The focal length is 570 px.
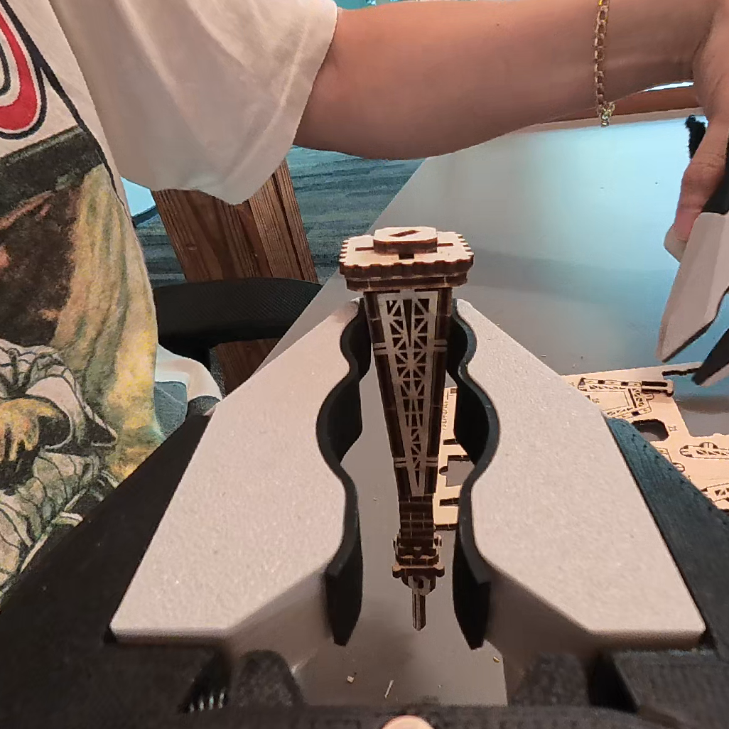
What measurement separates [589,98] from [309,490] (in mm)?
313

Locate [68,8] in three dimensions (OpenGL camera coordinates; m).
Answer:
(-0.160, 0.195, -0.323)

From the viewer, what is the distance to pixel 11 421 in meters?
0.290

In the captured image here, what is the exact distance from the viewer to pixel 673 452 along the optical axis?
0.740 ft

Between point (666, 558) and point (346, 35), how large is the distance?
0.375 metres

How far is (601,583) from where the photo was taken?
6.6cm

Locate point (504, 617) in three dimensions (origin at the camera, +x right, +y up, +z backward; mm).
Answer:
(18, -31, -70)

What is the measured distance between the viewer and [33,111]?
0.294m

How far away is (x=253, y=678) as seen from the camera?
60 mm

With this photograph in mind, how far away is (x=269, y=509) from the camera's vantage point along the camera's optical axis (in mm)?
79

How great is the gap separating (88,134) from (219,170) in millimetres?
88

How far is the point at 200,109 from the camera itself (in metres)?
0.359

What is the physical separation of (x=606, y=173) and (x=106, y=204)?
1.448ft

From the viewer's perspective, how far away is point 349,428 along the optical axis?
0.109m

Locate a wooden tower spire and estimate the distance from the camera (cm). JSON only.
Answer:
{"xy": [406, 381], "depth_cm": 13.6}
